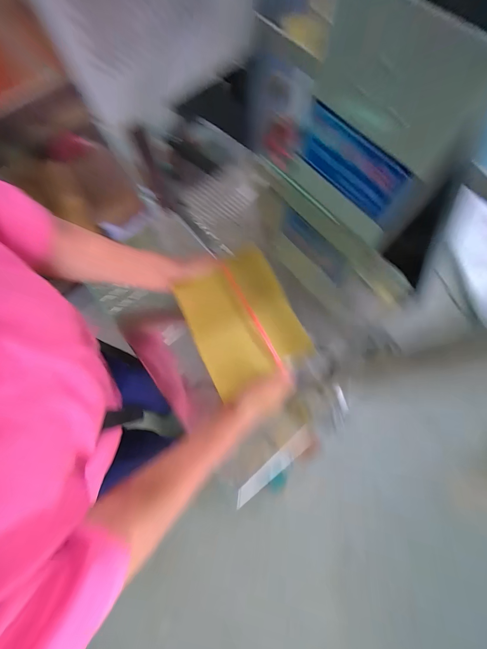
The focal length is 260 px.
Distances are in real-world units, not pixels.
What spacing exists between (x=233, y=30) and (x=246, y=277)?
59.4 centimetres

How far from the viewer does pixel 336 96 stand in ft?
2.756

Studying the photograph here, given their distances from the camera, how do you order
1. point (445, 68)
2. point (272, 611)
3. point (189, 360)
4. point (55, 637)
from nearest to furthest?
1. point (55, 637)
2. point (445, 68)
3. point (189, 360)
4. point (272, 611)

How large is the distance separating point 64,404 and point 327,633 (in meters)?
2.045

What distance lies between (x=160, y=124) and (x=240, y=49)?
2.718 feet

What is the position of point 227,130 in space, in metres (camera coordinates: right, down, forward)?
(-0.067, -0.833, 1.114)

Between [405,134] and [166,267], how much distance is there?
0.432 m

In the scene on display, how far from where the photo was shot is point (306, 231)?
0.714 m

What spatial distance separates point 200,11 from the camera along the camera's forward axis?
1.870ft

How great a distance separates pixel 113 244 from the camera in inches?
15.49

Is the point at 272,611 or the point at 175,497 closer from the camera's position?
the point at 175,497

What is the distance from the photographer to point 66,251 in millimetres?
362

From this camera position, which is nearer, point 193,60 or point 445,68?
point 445,68

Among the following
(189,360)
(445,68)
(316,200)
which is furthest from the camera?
(189,360)

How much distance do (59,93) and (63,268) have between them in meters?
0.539

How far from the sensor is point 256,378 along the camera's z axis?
386 millimetres

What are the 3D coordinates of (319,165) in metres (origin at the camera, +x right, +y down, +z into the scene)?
(0.156, -0.328, 0.536)

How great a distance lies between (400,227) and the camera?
524mm

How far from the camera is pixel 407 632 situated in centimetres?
114.2

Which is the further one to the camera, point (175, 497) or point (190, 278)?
point (190, 278)

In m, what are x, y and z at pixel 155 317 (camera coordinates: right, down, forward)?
(-0.221, -0.017, 0.652)

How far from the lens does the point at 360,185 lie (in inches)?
19.53

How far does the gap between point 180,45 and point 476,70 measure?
0.742 meters
